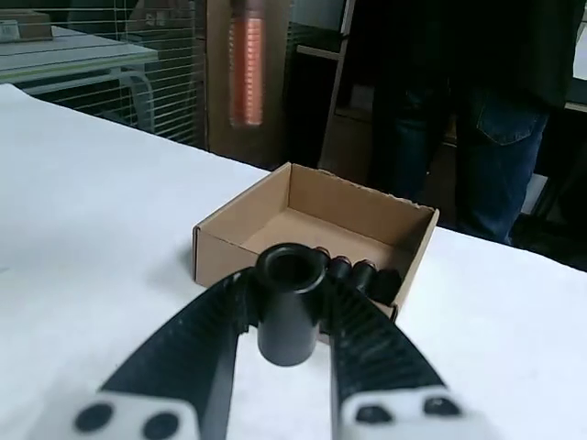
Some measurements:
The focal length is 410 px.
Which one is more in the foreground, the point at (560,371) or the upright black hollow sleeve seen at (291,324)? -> The upright black hollow sleeve seen at (291,324)
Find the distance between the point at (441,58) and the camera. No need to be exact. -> About 79 cm
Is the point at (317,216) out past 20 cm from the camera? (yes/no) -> Yes
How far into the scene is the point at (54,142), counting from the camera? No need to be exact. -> About 49 cm
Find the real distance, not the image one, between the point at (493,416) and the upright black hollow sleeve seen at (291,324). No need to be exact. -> About 20 cm
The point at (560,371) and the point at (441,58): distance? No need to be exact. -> About 65 cm
